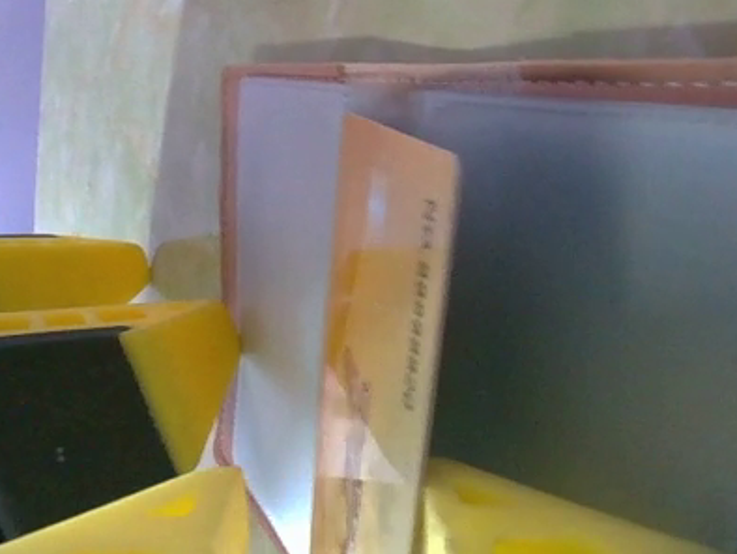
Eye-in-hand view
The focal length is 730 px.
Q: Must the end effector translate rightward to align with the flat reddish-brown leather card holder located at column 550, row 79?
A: yes
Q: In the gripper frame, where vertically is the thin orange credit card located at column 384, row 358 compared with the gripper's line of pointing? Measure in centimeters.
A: 2 centimetres up
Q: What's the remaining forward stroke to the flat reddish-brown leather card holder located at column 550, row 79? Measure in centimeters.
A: 3 centimetres
